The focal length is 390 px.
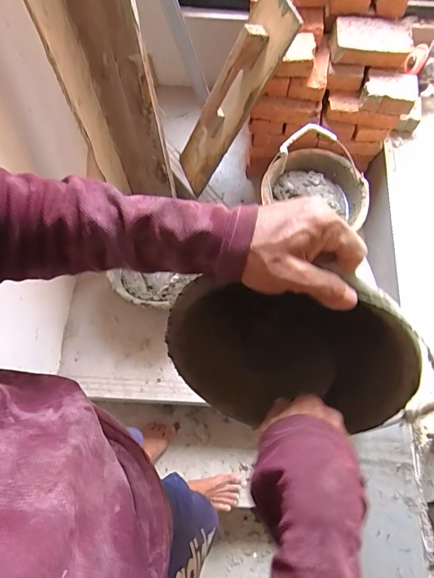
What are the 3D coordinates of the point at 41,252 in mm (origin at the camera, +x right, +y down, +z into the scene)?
(-143, -29, 320)

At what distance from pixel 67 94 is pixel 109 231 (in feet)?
1.978

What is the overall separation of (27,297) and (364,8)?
39.85 inches

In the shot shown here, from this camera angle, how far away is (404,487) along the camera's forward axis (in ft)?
2.534

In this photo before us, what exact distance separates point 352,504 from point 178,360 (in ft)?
0.739

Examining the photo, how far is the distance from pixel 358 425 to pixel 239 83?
0.803 meters

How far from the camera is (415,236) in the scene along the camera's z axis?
3.183 feet

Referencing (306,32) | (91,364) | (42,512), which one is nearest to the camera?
(42,512)

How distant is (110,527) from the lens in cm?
25.7

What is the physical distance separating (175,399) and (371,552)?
0.580 m

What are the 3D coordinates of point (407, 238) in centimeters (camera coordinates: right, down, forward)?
(46.5, -12.3, 96.0)

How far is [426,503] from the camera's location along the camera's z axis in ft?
2.311

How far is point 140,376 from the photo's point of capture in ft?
3.670

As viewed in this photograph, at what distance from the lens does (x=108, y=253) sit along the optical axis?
31.3 centimetres

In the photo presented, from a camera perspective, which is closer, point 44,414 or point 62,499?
point 62,499

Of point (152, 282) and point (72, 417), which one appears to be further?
point (152, 282)

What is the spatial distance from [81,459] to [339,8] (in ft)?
3.456

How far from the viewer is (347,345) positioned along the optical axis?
53.5 cm

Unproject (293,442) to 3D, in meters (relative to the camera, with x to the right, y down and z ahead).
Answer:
(0.058, 0.118, 0.300)

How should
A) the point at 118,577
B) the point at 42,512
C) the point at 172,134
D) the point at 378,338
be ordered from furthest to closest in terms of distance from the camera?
the point at 172,134 → the point at 378,338 → the point at 118,577 → the point at 42,512

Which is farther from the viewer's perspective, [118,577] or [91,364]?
[91,364]

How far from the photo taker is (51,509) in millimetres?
213

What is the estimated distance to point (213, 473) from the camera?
1.193m
